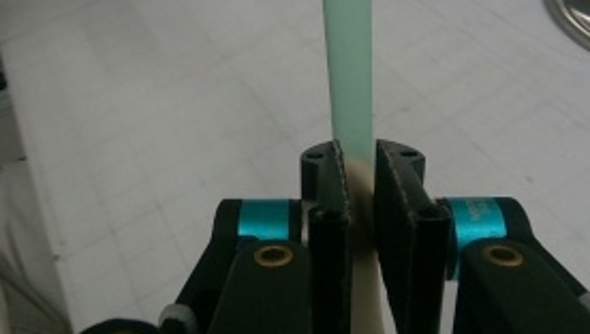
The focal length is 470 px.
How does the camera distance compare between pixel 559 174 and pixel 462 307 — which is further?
pixel 559 174

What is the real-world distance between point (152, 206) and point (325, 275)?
0.543 feet

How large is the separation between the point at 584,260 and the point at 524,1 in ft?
0.570

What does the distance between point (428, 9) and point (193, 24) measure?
0.153 meters

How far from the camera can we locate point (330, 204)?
0.080m

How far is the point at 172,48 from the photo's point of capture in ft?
0.979

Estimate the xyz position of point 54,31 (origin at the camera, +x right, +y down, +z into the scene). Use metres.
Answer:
(-0.169, -0.095, 0.329)

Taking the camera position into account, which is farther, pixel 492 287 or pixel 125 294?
pixel 125 294

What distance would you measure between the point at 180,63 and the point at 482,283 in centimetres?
25.6

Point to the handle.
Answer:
(347, 37)

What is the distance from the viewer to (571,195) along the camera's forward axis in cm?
19.7

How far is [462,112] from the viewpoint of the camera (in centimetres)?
23.3

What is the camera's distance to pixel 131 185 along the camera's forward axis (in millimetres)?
234

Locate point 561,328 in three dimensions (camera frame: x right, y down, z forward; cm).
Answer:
(3.2, 1.9, 5.4)

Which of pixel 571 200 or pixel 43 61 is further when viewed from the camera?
pixel 43 61

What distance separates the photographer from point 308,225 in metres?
0.076

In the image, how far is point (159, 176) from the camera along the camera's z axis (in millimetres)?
236

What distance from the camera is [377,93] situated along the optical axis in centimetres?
24.9
